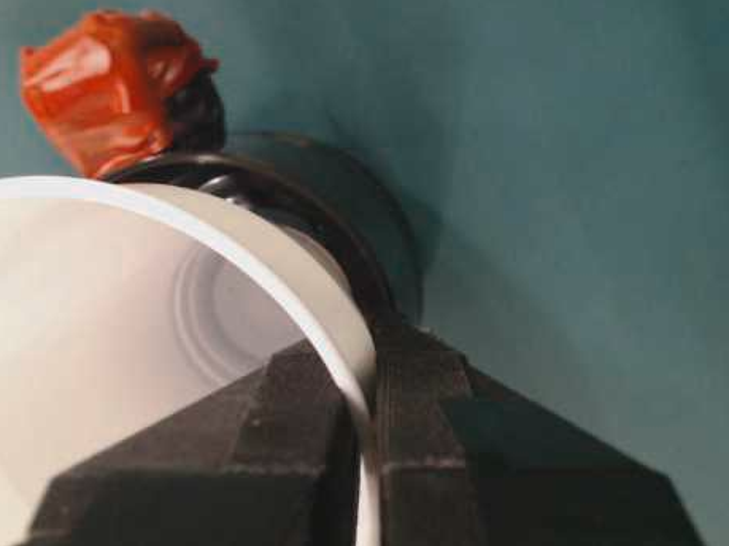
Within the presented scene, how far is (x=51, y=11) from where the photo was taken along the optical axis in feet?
0.796

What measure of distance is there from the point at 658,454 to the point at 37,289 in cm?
16.1

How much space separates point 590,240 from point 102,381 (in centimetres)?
12.5

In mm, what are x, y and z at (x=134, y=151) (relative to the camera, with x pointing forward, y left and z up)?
(173, 39, 21)

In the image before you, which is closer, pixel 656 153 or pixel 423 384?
pixel 423 384

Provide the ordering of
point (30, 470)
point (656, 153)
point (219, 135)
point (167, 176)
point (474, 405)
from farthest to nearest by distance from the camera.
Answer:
point (656, 153) > point (219, 135) > point (167, 176) > point (30, 470) > point (474, 405)

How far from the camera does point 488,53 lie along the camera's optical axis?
23.1cm

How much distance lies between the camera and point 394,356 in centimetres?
11.0

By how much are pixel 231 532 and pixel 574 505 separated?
0.022m

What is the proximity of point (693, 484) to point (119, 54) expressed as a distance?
17.0 centimetres

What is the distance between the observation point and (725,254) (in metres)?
0.232

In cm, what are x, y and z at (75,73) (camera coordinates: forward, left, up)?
(16.7, 4.7, 3.2)

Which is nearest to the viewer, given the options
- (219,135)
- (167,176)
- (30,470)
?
(30,470)

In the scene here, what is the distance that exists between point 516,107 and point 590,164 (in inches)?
0.85

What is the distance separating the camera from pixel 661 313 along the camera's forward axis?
0.775 ft

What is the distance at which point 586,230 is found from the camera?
23.5 cm

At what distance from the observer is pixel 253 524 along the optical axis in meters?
0.062

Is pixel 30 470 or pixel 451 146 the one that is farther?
pixel 451 146

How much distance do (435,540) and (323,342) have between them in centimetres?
3.9

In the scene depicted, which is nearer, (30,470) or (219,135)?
(30,470)

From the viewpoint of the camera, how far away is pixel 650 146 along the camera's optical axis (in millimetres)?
229

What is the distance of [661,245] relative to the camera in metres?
0.233

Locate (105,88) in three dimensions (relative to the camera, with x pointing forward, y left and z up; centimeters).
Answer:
(16.7, 4.2, 3.0)
